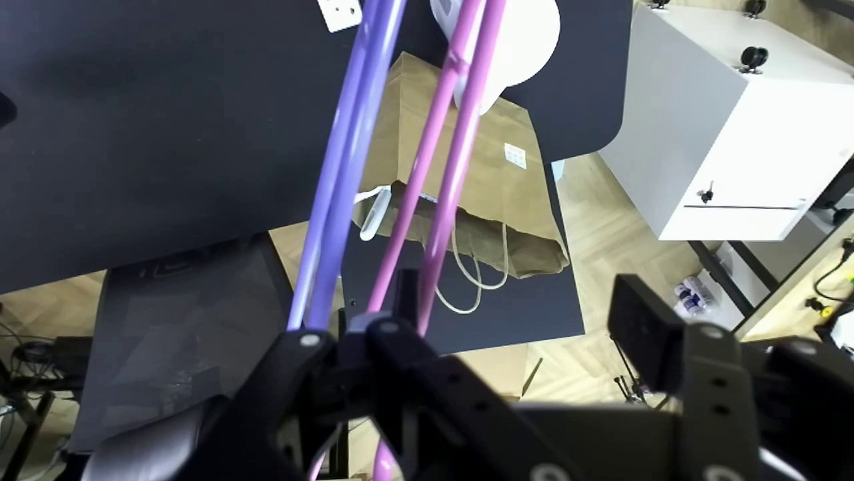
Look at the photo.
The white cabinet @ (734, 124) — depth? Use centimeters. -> Its depth is about 112.2 centimeters.
